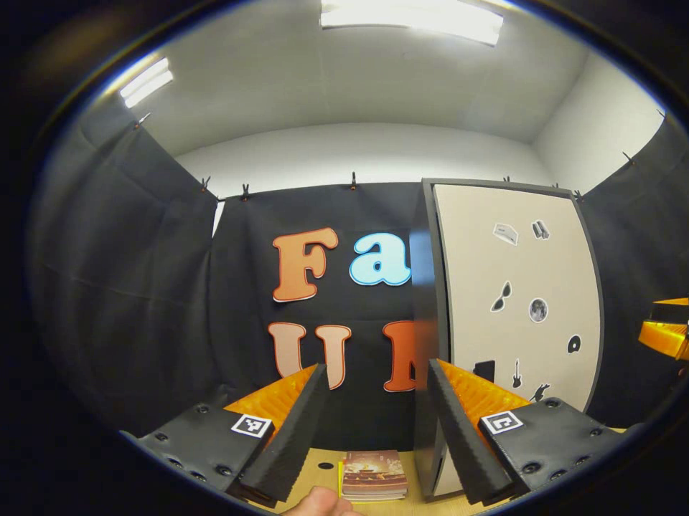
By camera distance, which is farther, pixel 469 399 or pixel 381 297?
pixel 381 297

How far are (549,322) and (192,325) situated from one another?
42.86 inches

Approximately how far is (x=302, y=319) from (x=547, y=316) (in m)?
0.749

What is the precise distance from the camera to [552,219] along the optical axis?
0.316 metres

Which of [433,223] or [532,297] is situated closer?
[532,297]

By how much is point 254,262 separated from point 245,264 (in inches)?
1.84

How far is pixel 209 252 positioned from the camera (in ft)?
3.073

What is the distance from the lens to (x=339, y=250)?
2.945ft

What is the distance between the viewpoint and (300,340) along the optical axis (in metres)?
0.776

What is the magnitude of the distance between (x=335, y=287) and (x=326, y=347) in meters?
0.247

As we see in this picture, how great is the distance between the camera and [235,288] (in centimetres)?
89.2

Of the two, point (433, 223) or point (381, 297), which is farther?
point (381, 297)

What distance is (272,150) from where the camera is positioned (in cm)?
188.7

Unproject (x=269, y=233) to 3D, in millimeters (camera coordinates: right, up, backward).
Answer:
(-340, 125, -991)

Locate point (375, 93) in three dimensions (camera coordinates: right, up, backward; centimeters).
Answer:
(19.4, 156.3, -143.2)

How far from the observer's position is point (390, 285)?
0.790 metres

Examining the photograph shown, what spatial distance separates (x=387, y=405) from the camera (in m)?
0.637

